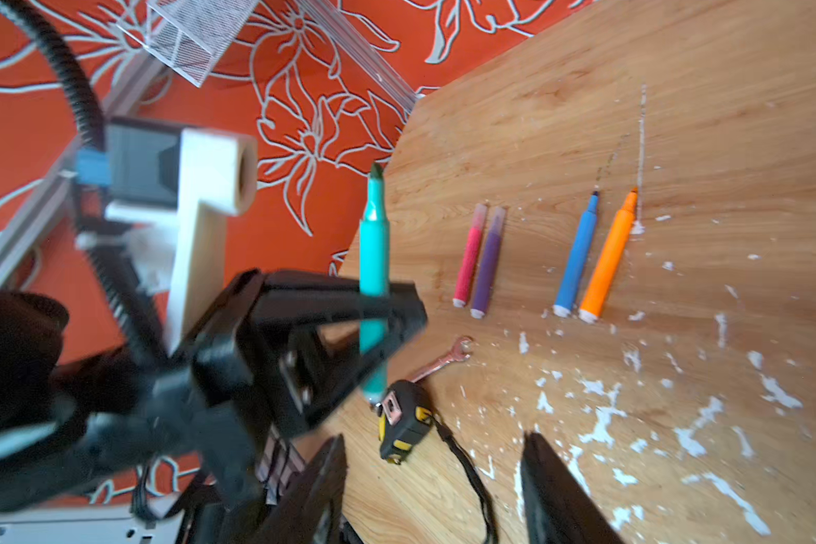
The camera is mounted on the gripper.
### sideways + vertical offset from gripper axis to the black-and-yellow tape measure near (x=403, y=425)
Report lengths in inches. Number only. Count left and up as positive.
1.1, -8.6

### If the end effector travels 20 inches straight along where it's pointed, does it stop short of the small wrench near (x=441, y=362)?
no

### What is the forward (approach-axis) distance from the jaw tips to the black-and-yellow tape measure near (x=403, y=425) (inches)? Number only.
7.2

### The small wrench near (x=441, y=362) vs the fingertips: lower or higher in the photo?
higher

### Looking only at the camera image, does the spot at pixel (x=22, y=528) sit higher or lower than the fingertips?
lower

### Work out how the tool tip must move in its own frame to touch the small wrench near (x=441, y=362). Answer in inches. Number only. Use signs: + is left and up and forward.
-0.4, -7.6, 9.4

